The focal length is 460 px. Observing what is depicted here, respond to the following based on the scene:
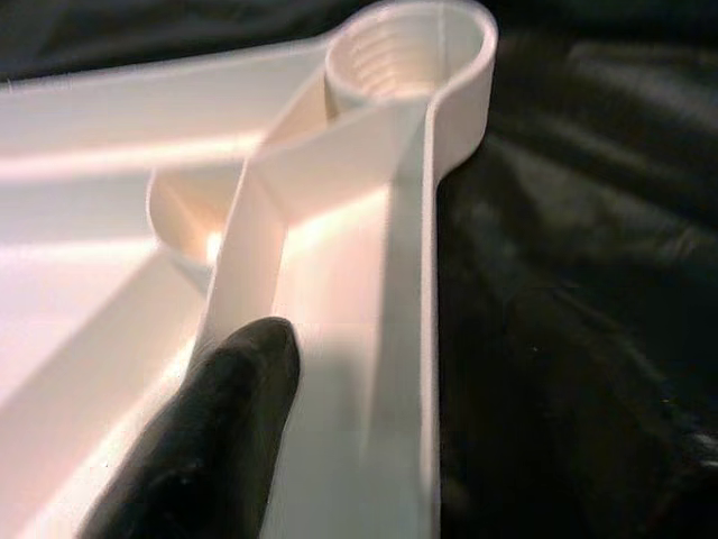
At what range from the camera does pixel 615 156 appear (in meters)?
0.155

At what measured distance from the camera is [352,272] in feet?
0.462

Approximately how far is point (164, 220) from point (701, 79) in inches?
7.56

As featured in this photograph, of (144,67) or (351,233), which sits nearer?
(351,233)

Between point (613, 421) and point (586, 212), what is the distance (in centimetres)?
10.0

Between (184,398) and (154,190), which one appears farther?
(154,190)

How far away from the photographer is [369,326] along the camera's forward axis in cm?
12.9

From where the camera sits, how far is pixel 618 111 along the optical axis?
16.2 cm

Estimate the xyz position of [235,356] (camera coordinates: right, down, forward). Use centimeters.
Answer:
(-2.1, 1.4, 7.6)

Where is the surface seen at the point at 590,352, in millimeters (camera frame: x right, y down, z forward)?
(37, 13, 73)

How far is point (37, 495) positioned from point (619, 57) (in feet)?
0.771

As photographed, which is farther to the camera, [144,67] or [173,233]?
[144,67]

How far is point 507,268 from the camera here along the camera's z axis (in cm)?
14.2

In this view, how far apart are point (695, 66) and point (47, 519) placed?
0.248 meters

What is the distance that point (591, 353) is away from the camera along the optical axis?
2.85 inches

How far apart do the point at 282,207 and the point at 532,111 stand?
9.9cm

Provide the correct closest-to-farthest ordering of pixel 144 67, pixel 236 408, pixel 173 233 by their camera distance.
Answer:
1. pixel 236 408
2. pixel 173 233
3. pixel 144 67

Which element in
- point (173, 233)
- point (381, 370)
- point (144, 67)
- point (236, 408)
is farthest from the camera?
point (144, 67)

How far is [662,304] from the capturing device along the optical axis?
12.9cm

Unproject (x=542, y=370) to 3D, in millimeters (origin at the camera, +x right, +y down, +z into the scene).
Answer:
(34, 18, 84)

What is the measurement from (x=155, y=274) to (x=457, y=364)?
98 millimetres

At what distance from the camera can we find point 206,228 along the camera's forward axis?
0.536 ft

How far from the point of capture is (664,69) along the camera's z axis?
0.531 ft
